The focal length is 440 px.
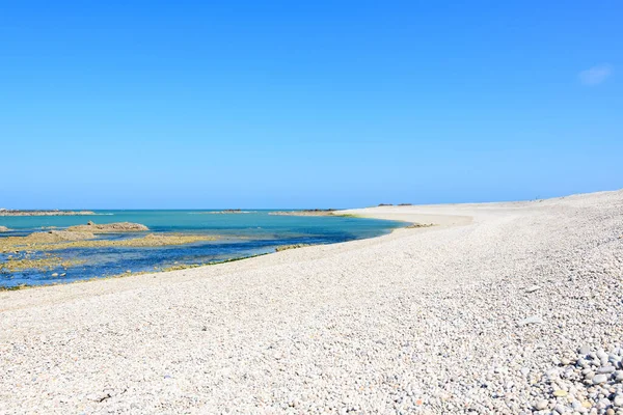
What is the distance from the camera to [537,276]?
10984 millimetres

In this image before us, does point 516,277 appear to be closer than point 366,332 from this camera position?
No

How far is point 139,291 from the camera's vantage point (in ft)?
48.9

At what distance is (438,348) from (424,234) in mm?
21077

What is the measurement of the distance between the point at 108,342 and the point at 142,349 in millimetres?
1028

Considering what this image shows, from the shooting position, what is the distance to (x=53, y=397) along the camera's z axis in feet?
23.7

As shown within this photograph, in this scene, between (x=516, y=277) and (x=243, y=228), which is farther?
(x=243, y=228)

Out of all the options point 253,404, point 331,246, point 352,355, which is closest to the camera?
point 253,404

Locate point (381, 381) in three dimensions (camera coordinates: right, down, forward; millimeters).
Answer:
(1059, 2627, 6680)

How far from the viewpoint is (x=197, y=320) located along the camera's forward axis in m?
11.2

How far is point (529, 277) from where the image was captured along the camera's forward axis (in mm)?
11078

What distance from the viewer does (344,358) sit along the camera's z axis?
7.71 metres

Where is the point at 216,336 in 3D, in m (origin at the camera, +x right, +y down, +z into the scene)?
(-2.10, 2.85, 9.76)

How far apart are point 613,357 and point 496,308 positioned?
10.7 feet

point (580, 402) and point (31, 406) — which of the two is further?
point (31, 406)

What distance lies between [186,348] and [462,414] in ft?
19.2

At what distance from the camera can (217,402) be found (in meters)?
6.62

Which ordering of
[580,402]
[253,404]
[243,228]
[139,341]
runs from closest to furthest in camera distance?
[580,402], [253,404], [139,341], [243,228]

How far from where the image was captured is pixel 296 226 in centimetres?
6316

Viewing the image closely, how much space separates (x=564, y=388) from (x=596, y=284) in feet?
14.6

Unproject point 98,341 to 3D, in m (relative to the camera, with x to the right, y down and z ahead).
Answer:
(-4.76, 3.00, 9.86)

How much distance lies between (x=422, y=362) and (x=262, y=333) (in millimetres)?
3790

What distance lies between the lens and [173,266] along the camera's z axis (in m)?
24.2
